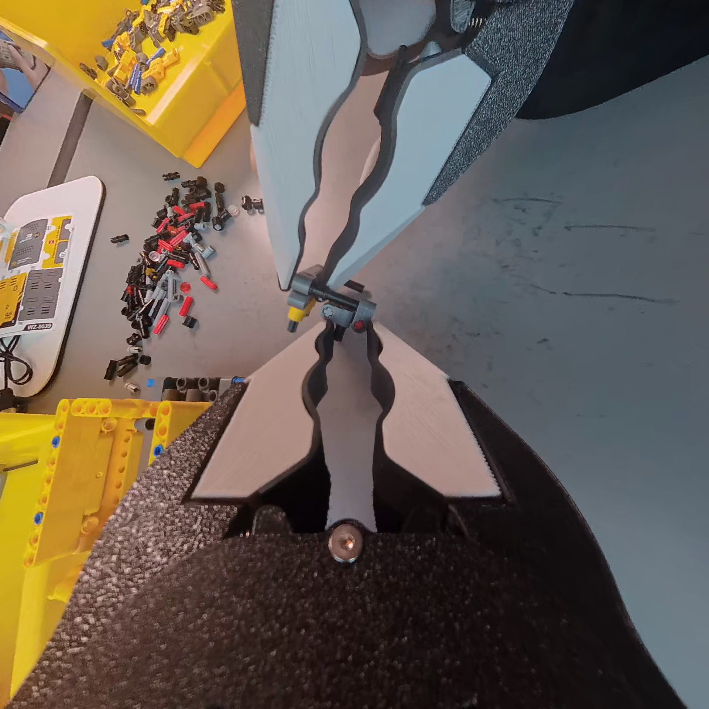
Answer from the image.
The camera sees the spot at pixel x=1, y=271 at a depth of 0.304 meters.
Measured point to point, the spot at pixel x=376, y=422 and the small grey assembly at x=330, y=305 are 0.071 meters apart.
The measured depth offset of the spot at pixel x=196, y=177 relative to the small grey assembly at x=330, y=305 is 0.126 meters.
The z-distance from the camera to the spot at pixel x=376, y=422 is 0.165 meters.
